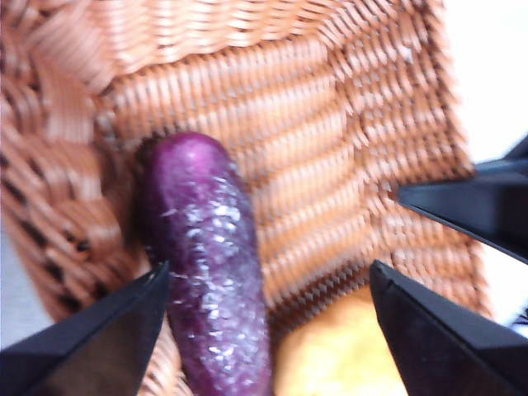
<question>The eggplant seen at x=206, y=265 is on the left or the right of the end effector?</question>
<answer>left</answer>
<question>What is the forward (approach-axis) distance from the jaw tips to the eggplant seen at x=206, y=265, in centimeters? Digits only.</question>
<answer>0.8</answer>
